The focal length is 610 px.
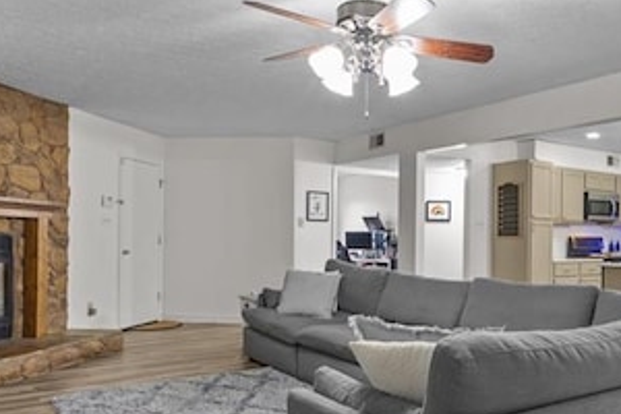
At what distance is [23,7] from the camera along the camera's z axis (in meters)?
3.73

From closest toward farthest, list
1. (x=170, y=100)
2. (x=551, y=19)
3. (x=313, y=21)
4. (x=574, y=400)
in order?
1. (x=574, y=400)
2. (x=313, y=21)
3. (x=551, y=19)
4. (x=170, y=100)

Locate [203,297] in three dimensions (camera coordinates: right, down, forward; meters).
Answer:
(-1.27, 1.15, 8.01)

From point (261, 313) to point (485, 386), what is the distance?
3896 mm

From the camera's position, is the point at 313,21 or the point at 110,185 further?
the point at 110,185

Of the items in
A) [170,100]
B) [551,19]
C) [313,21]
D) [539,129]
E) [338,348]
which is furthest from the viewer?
[170,100]

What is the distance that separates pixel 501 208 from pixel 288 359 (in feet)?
12.5

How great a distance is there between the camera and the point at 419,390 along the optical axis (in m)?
1.72

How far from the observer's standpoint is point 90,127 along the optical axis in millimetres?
6787

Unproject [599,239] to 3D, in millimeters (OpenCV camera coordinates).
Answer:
(3964, 436, 7800)

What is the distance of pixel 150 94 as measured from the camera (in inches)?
227

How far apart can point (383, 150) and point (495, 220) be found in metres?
1.68

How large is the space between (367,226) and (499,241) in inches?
164

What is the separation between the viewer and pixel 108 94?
582cm

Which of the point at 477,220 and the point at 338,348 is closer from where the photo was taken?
the point at 338,348

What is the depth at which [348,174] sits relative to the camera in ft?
37.0

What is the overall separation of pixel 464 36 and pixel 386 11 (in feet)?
4.30

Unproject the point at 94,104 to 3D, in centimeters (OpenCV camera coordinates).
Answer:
(-196, -95, 627)

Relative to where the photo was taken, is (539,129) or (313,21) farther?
(539,129)

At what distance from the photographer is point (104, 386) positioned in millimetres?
4643

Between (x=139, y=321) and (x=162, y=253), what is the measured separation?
900 millimetres

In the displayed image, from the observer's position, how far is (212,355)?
5.73 m

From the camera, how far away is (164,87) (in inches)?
217
